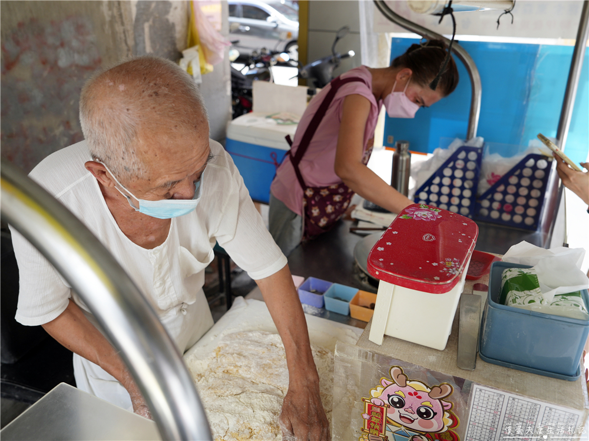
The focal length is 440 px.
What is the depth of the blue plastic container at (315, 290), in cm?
160.7
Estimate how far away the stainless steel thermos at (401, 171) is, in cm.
220.5
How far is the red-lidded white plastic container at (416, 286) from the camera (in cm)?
80.2
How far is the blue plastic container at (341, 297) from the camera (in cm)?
155.3
